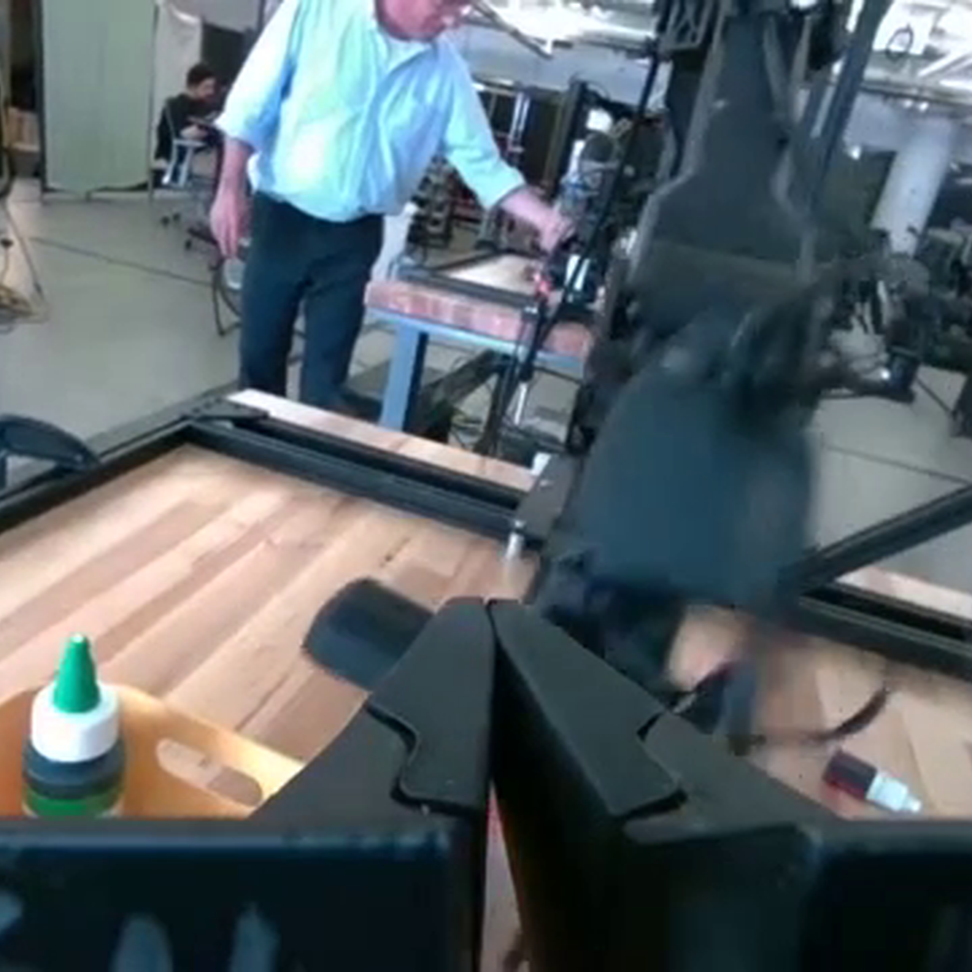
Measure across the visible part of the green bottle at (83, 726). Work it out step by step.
Physical size ~ 2.8 cm
Edges: (31, 726), (120, 726)
Size in the image = 120 - 31 = 89 px
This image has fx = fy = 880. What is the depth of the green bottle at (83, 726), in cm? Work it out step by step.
Distance from the camera = focal length * physical size / size in the image = 880 * 2.8 / 89 = 27.7 cm
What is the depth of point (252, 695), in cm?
47.7
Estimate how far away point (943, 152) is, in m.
4.185
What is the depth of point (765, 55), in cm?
35.9
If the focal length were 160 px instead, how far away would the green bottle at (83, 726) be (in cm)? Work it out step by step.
Distance from the camera = focal length * physical size / size in the image = 160 * 2.8 / 89 = 5.0 cm
